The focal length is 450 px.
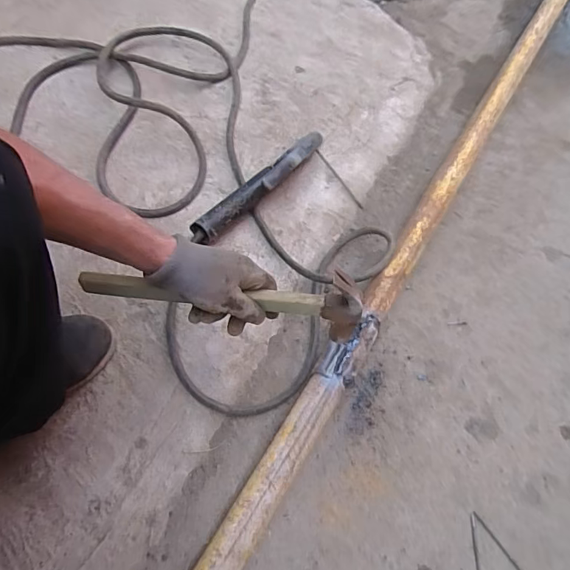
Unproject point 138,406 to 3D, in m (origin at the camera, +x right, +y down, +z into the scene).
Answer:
(-0.207, 0.176, 0.620)

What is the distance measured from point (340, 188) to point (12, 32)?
2.190 feet

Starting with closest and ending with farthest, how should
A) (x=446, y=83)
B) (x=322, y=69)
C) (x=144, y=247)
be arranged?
(x=144, y=247), (x=322, y=69), (x=446, y=83)

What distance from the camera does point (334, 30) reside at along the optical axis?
1.036m

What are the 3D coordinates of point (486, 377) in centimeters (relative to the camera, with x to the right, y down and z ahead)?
(31.0, 14.6, 66.9)

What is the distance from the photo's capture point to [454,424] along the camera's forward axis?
62.8cm

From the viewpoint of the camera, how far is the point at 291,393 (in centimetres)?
65.8

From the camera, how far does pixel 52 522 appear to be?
0.538m

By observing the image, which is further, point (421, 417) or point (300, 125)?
point (300, 125)

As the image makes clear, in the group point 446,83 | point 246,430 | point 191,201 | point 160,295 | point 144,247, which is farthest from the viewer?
point 446,83

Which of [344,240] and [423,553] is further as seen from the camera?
[344,240]

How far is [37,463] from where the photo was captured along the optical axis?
565 millimetres

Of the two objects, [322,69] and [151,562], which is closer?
[151,562]

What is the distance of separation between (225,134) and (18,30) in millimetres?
436

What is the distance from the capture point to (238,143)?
839mm

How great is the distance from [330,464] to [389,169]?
0.583 m

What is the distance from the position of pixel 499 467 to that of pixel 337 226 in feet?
1.543

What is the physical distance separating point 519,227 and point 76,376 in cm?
77.9

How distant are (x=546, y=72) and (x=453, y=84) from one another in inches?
8.83

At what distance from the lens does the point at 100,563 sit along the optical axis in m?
0.528

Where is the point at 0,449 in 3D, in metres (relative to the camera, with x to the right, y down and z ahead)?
(-0.372, 0.219, 0.568)

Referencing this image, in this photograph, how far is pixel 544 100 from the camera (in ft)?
3.353

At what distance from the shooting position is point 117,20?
0.937 m
